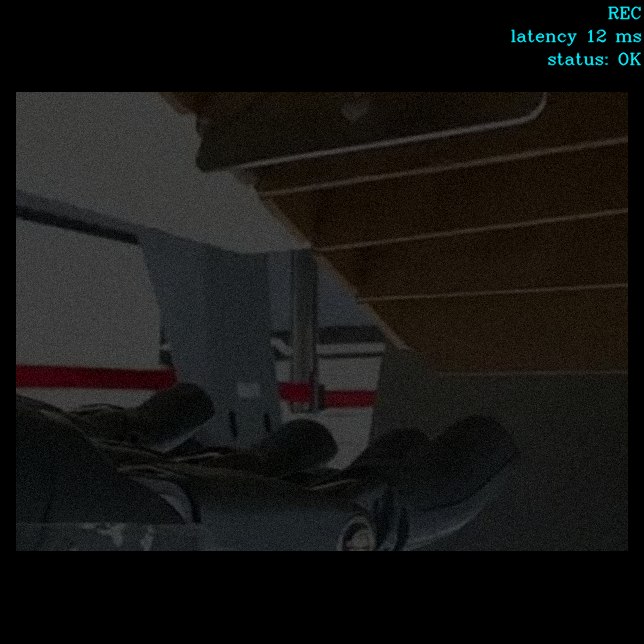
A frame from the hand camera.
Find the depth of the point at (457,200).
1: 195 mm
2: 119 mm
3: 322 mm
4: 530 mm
1
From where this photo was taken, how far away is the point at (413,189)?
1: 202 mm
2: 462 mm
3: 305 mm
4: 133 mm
1
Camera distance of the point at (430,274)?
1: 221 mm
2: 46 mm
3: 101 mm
1
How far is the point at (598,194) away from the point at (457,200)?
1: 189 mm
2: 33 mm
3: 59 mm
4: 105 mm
2
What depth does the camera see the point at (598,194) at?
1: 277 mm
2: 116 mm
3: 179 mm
3
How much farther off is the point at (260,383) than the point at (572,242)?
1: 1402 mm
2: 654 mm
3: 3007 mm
1
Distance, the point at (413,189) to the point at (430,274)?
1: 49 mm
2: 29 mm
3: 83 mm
2
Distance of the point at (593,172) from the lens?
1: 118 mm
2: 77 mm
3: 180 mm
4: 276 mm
3
